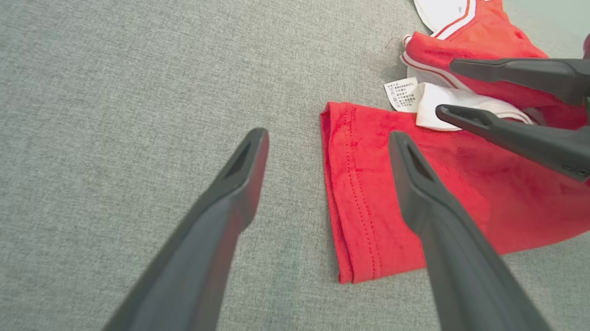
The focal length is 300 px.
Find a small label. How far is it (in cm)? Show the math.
Position in the image: (401, 89)
Edge pixels: (399, 79), (407, 112)
Size in the image = sqrt((407 - 399)^2 + (112 - 79)^2) = 34 px
Physical size: about 2.7 cm
Distance = focal length * physical size / size in the image = 300 * 2.7 / 34 = 23.8 cm
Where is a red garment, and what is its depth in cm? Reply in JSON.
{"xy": [533, 208], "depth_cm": 19.9}
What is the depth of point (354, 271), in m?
0.164
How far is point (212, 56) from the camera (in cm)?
19.1
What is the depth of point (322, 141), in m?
0.191
